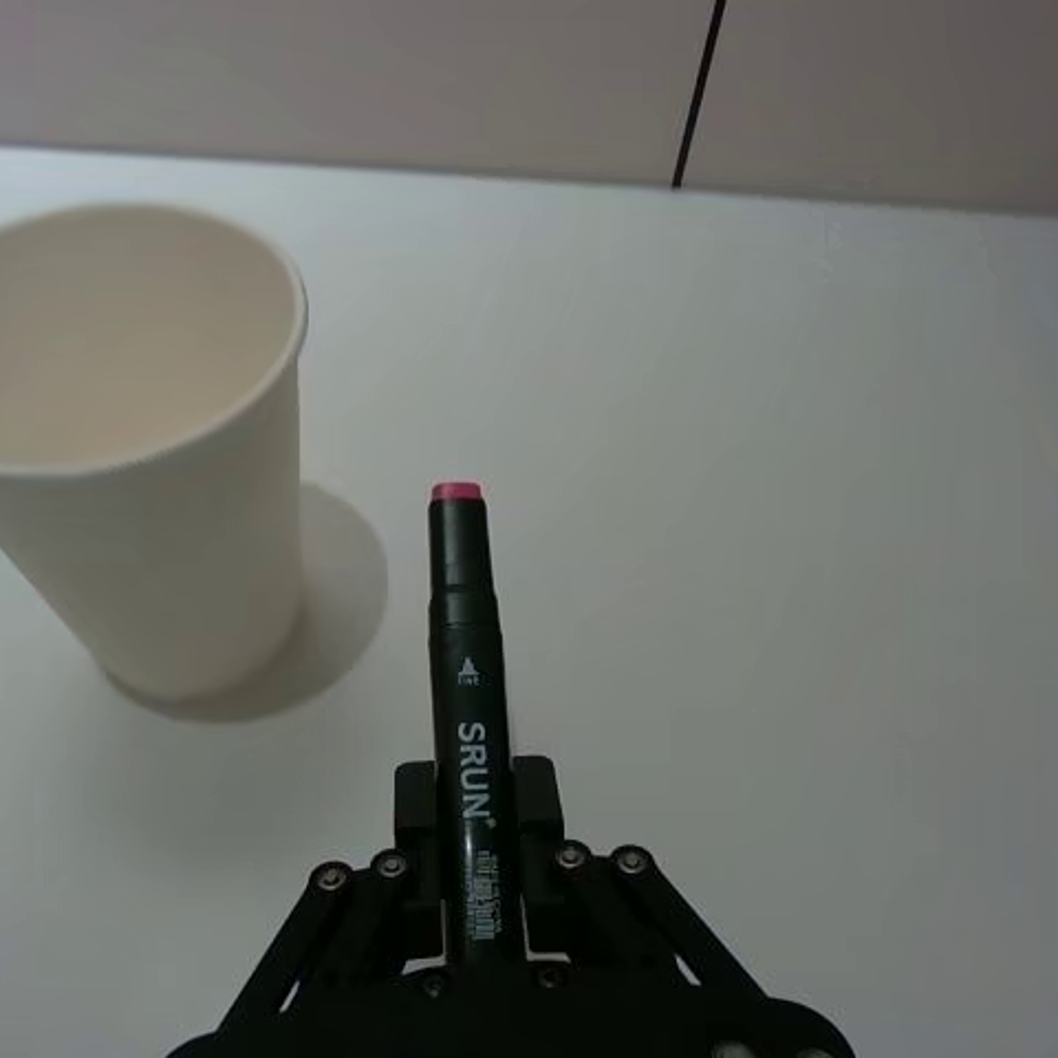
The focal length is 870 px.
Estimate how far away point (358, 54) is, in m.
0.40
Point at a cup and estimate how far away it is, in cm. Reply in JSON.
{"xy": [89, 369], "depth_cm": 22.7}
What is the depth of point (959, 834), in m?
0.25
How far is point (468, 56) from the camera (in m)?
0.39
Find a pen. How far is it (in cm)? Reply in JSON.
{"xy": [481, 887], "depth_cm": 15.1}
